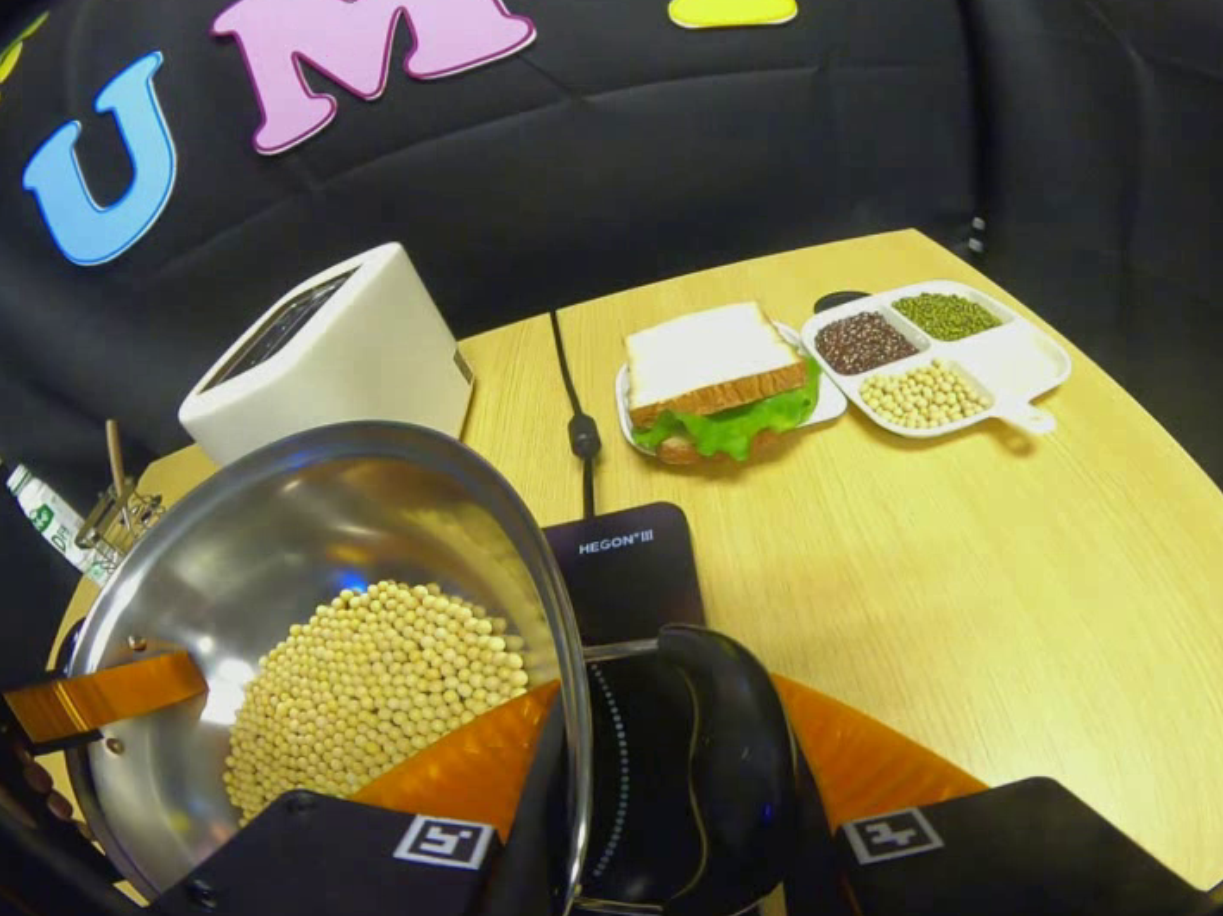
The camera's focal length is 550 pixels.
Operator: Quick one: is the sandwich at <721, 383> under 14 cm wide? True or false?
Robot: true
